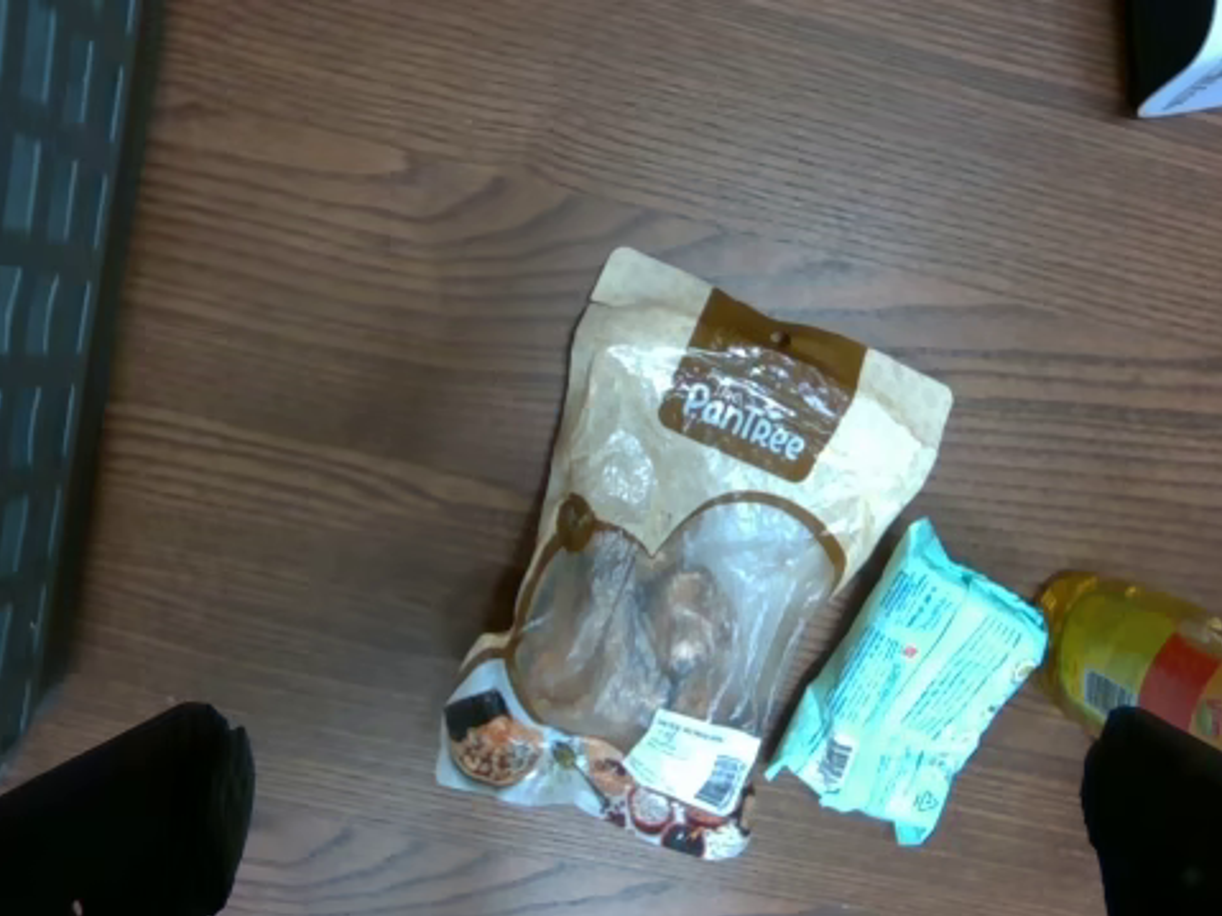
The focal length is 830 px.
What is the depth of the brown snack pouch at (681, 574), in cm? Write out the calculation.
Real size ≈ 21.2 cm
Edges: (584, 809), (784, 325)
Size in the image = √((784 − 584)² + (809 − 325)²) = 524 px
Depth = focal length × real size / size in the image = 830 × 21.2 / 524 = 33.6 cm
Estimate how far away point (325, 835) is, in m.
0.359
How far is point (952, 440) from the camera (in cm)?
35.9
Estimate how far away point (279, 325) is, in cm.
33.5
